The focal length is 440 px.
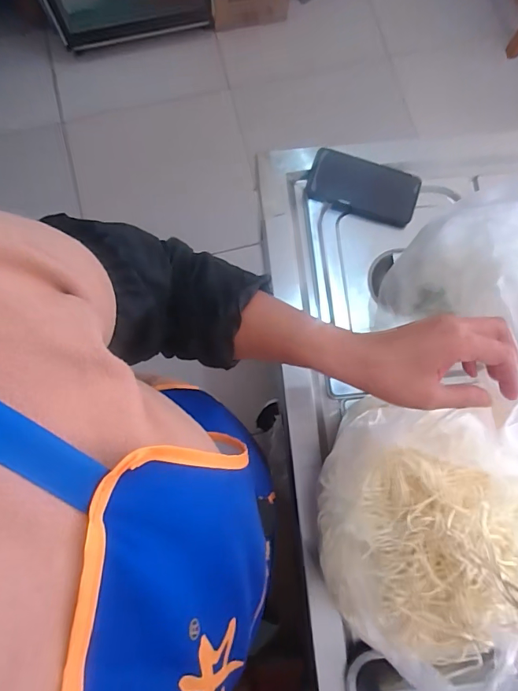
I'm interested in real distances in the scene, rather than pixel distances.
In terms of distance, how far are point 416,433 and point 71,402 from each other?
0.388 metres

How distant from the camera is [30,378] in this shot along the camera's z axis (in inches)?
7.83

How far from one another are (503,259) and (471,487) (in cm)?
25.2

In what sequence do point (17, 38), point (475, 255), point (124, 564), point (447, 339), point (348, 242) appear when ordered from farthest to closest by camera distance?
point (17, 38), point (348, 242), point (475, 255), point (447, 339), point (124, 564)

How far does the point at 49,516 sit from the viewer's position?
19.0cm

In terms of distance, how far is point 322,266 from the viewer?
2.206ft

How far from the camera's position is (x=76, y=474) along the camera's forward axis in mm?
200

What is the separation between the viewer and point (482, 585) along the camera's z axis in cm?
47.7

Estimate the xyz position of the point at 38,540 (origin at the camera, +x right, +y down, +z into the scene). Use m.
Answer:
(-0.092, 0.081, 0.184)

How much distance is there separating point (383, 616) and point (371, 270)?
45.4cm

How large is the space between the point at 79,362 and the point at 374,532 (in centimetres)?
40.0

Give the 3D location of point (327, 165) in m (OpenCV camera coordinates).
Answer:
(0.105, -0.278, 0.682)

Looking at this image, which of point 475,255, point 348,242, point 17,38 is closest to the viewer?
point 475,255

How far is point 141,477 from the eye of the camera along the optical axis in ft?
0.739

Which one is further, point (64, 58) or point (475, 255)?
point (64, 58)

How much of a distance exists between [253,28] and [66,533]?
6.202ft

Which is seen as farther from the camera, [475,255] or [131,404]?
[475,255]

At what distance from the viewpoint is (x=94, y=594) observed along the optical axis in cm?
19.3

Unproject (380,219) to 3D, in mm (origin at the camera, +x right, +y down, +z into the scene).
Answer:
(189, -195, 685)

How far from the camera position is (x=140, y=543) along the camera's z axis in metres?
0.220

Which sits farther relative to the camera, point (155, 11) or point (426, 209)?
point (155, 11)

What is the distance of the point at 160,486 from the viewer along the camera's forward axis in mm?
234

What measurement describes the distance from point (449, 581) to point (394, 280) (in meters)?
0.370
